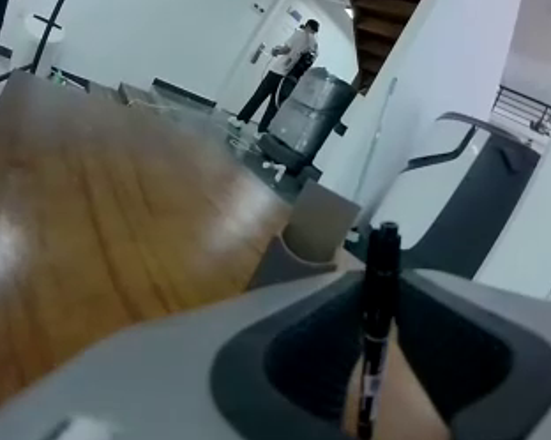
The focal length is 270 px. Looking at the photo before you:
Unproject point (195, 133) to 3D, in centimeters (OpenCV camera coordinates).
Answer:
(-26.5, -26.0, 85.0)

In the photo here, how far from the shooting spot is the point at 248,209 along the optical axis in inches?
22.63

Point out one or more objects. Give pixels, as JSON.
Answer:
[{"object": "pen", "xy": [377, 322]}]

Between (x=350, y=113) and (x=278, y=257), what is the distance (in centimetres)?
190.3

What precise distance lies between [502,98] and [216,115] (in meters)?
6.076

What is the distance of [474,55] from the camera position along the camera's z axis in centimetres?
139.5

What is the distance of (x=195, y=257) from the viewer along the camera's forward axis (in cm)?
38.4

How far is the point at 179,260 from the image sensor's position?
0.366 m

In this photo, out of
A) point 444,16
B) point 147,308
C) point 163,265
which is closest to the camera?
point 147,308

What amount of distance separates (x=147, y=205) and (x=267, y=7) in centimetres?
358.3

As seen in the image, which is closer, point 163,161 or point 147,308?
point 147,308

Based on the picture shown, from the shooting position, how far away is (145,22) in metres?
2.369

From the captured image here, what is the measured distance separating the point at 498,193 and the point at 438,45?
0.899 metres

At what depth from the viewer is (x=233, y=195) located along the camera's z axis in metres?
0.601

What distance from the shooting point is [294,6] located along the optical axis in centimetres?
295.2

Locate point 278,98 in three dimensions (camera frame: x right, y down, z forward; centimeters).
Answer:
(-2.8, -135.7, 287.2)

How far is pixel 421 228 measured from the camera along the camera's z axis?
1178 mm

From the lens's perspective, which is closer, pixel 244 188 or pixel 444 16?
pixel 244 188
